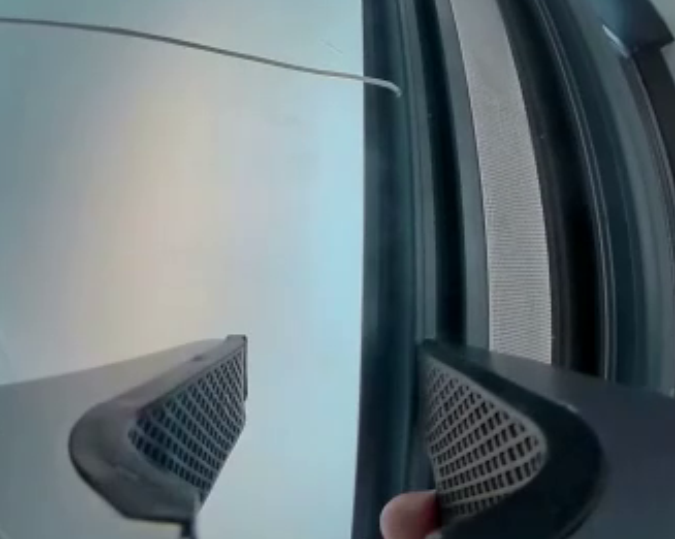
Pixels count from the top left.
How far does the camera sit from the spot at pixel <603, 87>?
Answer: 4.5 in
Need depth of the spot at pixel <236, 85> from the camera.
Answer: 5.9 in
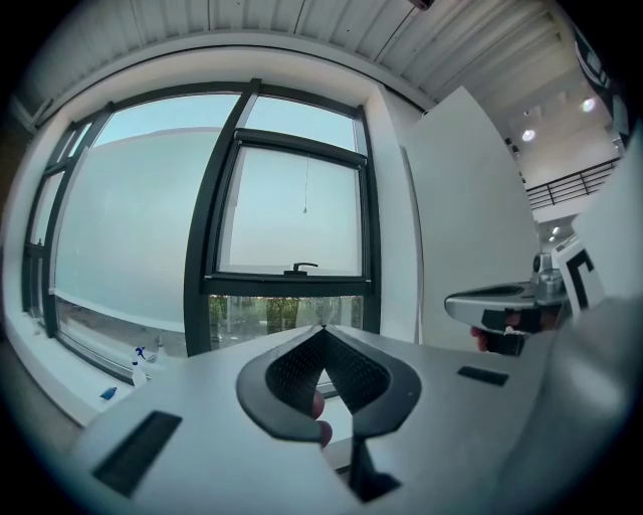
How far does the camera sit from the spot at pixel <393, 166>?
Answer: 29.1 in
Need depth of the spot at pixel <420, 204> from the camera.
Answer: 22.6 in
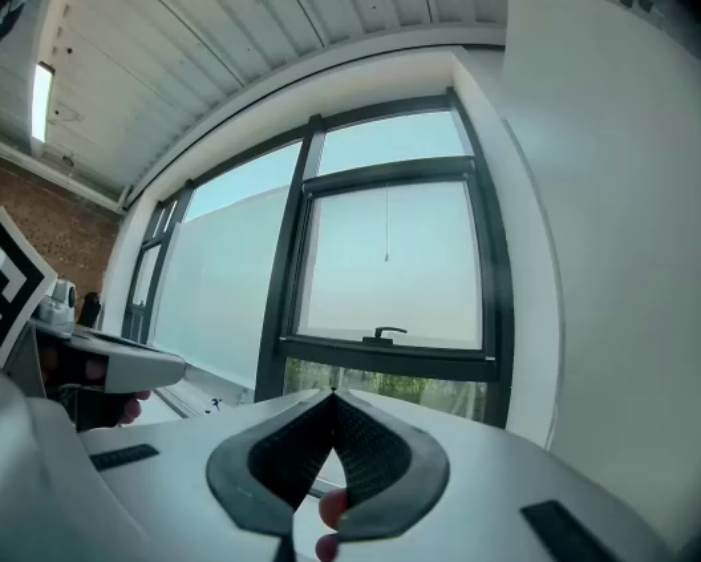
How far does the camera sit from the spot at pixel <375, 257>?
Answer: 34.9 in
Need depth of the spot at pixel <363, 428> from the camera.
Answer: 3.1 in
